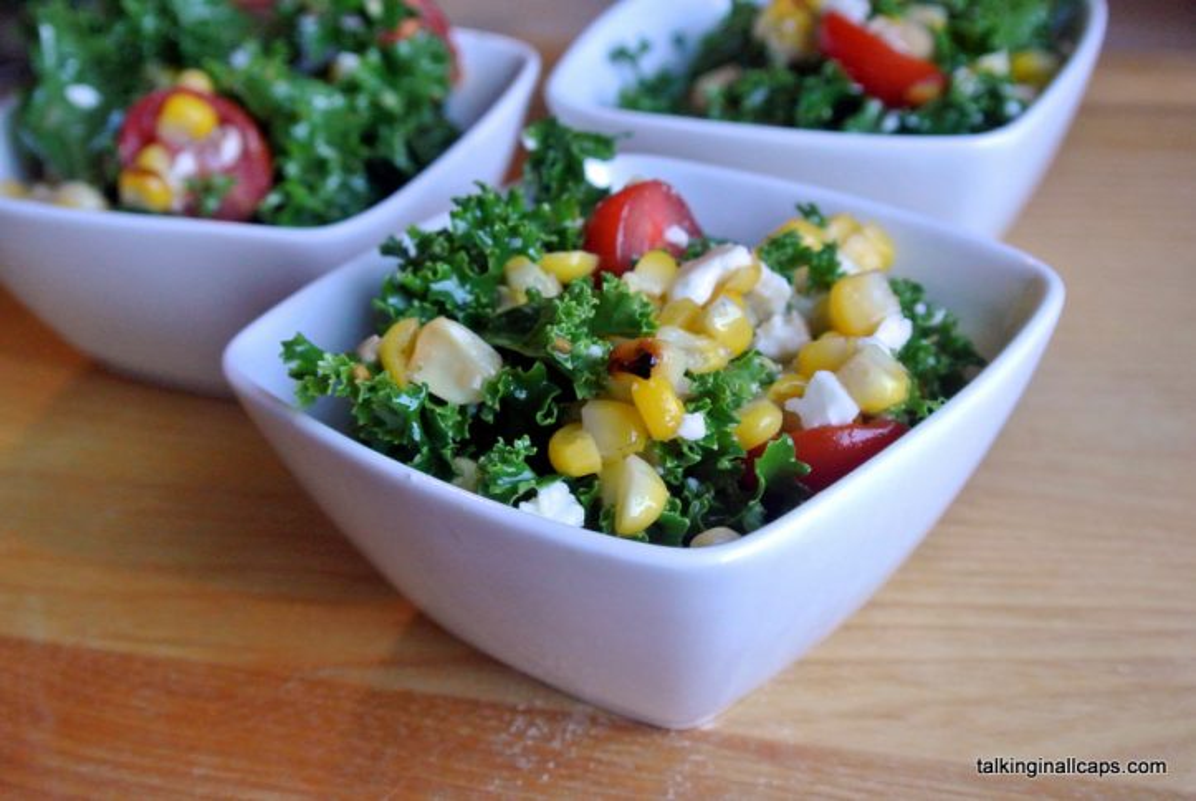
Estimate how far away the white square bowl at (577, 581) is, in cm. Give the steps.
Endpoints: (476, 646), (915, 212)
Physical size ≈ 8.5 cm
Apparent size = √((915 − 476)² + (646 − 212)²) = 617 px
Focal length ≈ 2730 px
Distance from the camera = focal length × physical size ÷ apparent size = 2730 × 8.5 ÷ 617 = 37.6 cm
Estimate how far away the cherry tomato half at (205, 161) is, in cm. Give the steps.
Endpoints: (117, 152), (270, 152)
Physical size ≈ 2.6 cm
Apparent size = 270 − 117 = 153 px
Distance from the camera = focal length × physical size ÷ apparent size = 2730 × 2.6 ÷ 153 = 46.4 cm
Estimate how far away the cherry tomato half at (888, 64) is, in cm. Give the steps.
Endpoints: (819, 19), (942, 87)
Physical size ≈ 2.4 cm
Apparent size = √((942 − 819)² + (87 − 19)²) = 141 px
Distance from the camera = focal length × physical size ÷ apparent size = 2730 × 2.4 ÷ 141 = 46.5 cm
